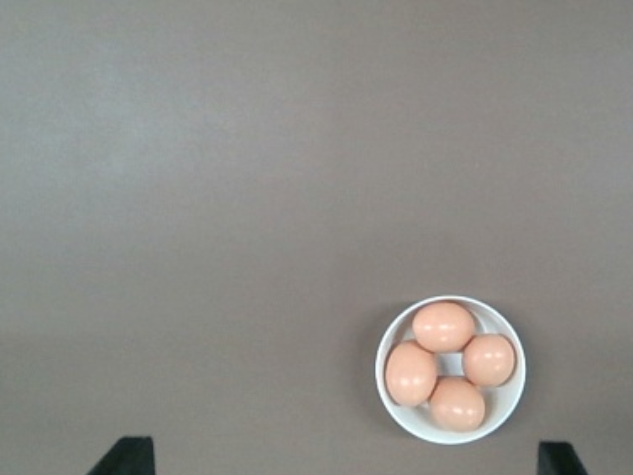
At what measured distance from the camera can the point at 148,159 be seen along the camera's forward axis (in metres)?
0.590

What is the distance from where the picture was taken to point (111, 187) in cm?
59.5

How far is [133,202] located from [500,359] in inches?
13.46

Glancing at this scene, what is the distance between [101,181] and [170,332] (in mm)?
147

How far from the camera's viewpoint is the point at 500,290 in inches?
21.76

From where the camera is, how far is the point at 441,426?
0.521m

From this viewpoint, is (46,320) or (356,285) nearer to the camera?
(356,285)

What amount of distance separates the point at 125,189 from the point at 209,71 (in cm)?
12.7

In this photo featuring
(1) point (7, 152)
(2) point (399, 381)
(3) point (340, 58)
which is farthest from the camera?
(1) point (7, 152)

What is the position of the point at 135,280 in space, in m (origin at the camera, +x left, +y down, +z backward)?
(0.157, 0.037, -0.597)

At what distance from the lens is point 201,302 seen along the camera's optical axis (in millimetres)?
590

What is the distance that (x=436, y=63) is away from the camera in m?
0.550

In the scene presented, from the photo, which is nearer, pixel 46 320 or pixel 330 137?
pixel 330 137

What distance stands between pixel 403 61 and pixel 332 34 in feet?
0.215

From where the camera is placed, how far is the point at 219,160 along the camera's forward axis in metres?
0.581

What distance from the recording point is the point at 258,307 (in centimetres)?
58.3

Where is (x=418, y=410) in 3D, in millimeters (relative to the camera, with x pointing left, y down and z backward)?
(-84, 142, -535)

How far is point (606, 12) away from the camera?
1.731ft

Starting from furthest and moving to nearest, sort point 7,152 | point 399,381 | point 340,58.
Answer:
point 7,152 → point 340,58 → point 399,381

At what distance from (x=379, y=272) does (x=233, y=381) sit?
16.2 cm

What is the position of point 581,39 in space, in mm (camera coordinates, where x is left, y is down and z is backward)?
(-227, -170, -532)

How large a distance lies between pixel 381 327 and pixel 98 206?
0.271 meters
